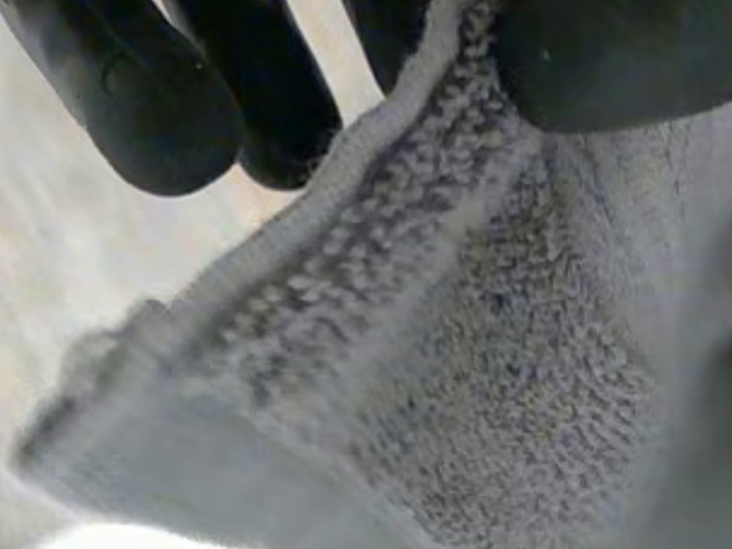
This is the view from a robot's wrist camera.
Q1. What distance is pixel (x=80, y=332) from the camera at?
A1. about 24.5 in

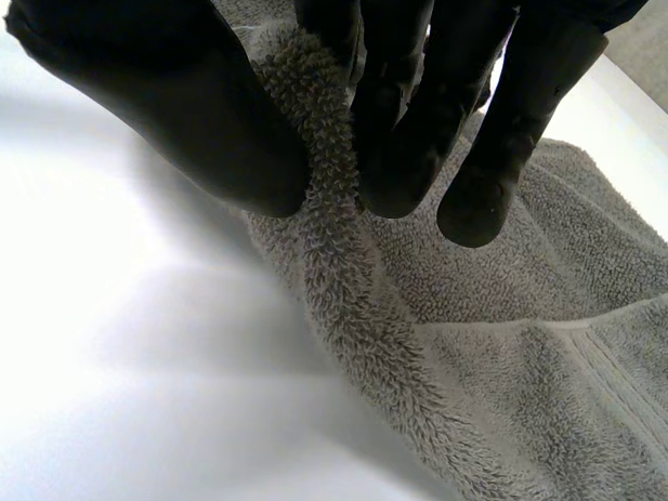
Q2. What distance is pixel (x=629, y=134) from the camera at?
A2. about 20.6 in

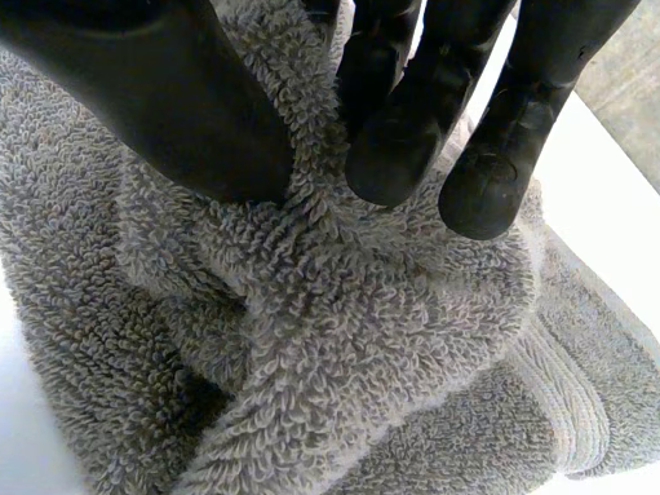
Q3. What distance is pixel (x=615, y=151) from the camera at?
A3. about 23.3 in

